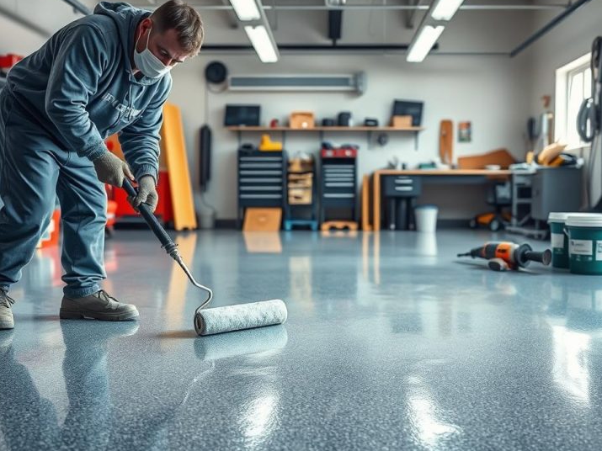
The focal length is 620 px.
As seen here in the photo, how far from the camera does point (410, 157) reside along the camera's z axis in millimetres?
9081

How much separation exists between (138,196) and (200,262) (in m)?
2.34

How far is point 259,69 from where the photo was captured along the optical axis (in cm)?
921

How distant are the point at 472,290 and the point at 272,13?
6.93 metres

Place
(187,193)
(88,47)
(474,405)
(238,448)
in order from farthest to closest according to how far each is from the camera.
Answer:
(187,193)
(88,47)
(474,405)
(238,448)

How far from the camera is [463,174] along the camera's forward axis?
827cm

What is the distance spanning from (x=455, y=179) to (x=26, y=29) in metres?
5.51

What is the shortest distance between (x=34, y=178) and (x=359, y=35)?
7731 millimetres

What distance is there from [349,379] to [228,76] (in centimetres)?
810

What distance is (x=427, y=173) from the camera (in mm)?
8257

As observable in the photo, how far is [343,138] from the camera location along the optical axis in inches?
362

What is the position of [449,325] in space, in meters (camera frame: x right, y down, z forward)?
(0.53, 0.36, 2.20)

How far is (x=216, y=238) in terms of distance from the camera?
699cm

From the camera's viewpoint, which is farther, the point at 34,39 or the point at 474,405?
the point at 34,39

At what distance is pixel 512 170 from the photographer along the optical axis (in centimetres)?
733

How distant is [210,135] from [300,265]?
17.6 ft

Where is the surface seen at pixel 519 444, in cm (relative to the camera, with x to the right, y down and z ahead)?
(40, 40, 113)

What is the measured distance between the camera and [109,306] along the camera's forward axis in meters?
2.32

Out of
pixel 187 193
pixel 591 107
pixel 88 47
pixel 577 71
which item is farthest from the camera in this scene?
pixel 187 193

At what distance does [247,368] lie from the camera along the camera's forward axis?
65.4 inches

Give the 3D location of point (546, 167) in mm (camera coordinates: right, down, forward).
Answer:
(2658, -635, 6630)

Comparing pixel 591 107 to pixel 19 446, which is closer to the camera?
pixel 19 446

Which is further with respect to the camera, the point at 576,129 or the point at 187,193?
the point at 187,193
